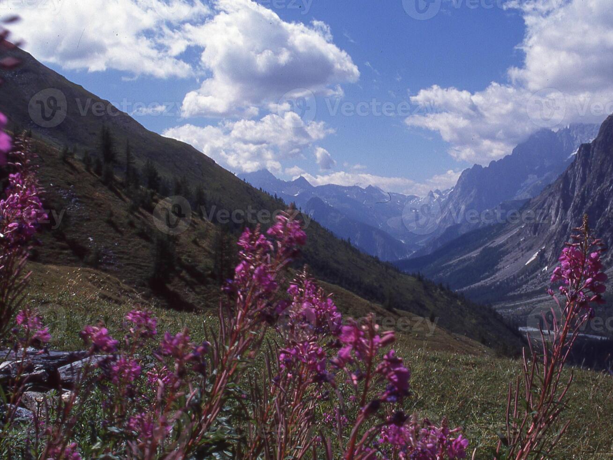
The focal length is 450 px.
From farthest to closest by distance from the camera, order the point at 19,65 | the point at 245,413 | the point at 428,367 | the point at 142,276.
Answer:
the point at 142,276 → the point at 428,367 → the point at 245,413 → the point at 19,65

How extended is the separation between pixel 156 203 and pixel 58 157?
13.4m

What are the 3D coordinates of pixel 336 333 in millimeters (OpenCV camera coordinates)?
(194, 666, 2940)

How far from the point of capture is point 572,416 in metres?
9.21

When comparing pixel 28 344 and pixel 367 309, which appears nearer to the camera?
pixel 28 344

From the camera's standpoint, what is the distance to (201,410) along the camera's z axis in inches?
88.6

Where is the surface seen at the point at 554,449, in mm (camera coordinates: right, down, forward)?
(3702, 3286, 6772)

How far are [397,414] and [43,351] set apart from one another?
126 inches

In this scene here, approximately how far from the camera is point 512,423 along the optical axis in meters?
3.68

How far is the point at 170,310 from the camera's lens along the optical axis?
19367mm

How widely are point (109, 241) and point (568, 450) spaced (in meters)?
48.7

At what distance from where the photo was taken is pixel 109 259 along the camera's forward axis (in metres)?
46.3

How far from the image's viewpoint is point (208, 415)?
7.42 ft

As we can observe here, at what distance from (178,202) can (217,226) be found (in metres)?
6.96

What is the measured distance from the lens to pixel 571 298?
340 cm

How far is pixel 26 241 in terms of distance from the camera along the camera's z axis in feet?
10.9

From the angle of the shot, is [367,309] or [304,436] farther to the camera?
[367,309]

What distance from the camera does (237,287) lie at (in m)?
2.51

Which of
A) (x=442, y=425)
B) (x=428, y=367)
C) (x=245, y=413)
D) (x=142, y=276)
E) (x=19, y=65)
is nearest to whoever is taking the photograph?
(x=19, y=65)

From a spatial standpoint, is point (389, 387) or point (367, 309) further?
point (367, 309)

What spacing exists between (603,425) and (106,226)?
5023 cm

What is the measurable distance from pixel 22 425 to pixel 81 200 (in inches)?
2073

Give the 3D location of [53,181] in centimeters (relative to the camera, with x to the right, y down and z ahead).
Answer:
(-2790, -529, 5025)
